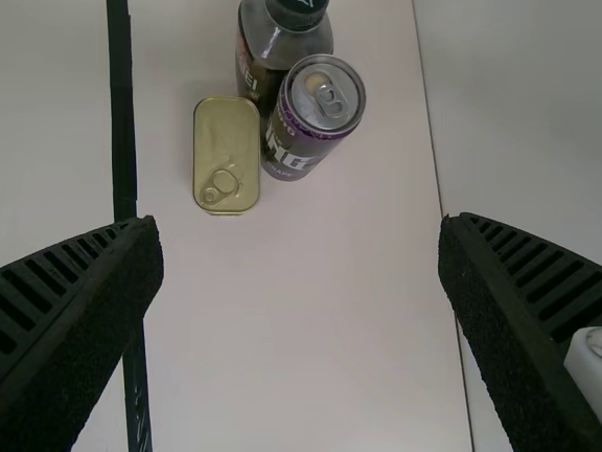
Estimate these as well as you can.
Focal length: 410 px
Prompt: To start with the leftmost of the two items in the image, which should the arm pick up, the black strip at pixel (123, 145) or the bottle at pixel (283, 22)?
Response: the black strip

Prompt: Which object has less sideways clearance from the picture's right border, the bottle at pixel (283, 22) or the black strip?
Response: the bottle

